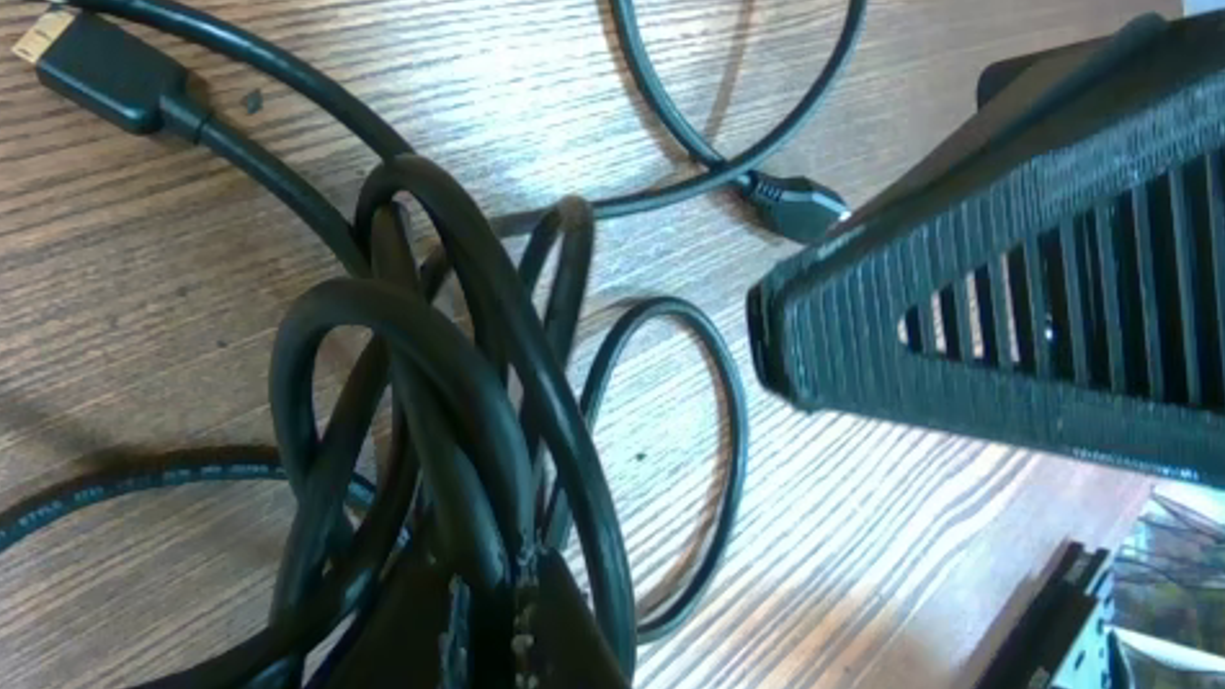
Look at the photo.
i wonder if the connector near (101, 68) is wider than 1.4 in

nope

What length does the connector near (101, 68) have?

1.3 in

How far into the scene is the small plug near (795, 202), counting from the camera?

11.2 in

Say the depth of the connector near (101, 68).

5.7 in

